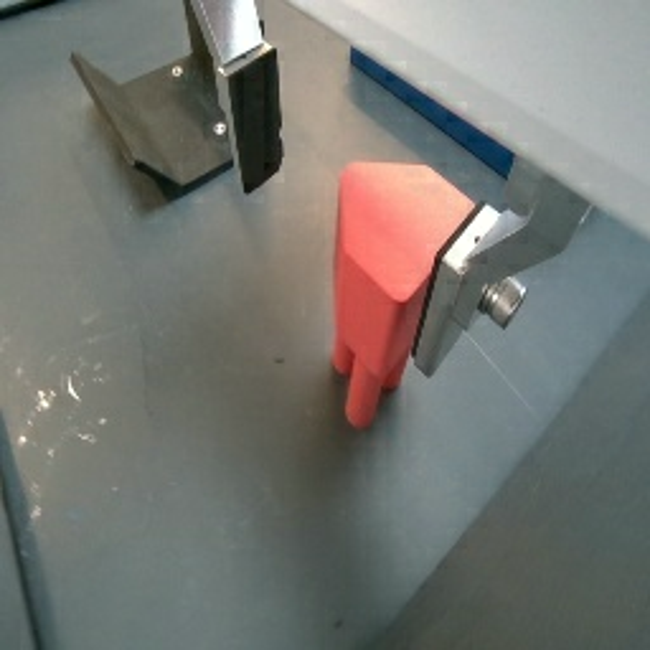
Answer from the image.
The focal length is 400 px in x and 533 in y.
How far into the scene is the spot at (189, 544), counting from the camera? Round it. Tell me briefly.
Answer: Estimated at 8 inches.
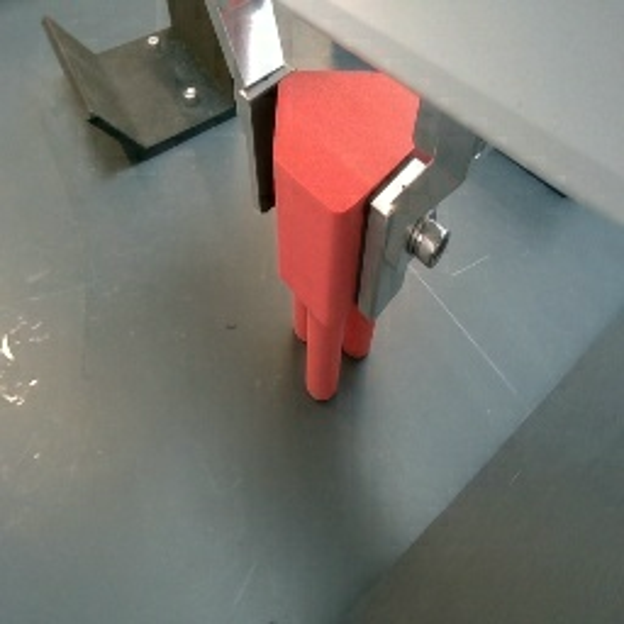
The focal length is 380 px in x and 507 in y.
How far into the scene is the spot at (605, 537), counting from the camera? Round it. Tell me briefly.
Answer: Estimated at 5 inches.
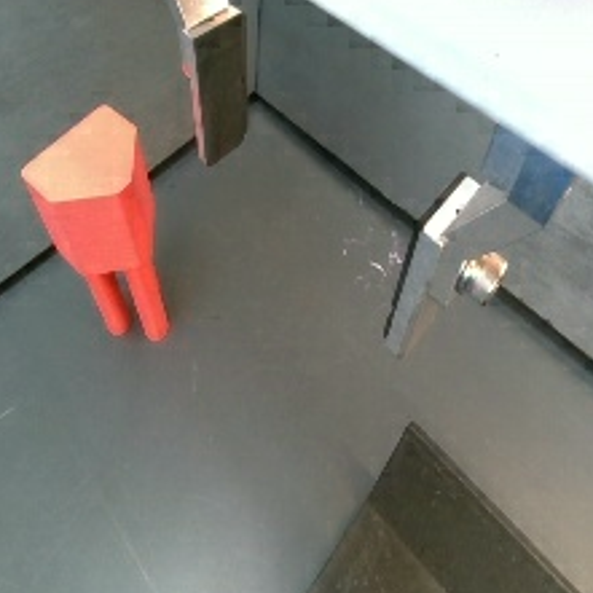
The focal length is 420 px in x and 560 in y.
How far into the scene is the spot at (323, 299), counting from the camera? Round it. Tell me briefly.
Answer: Estimated at 11 inches.
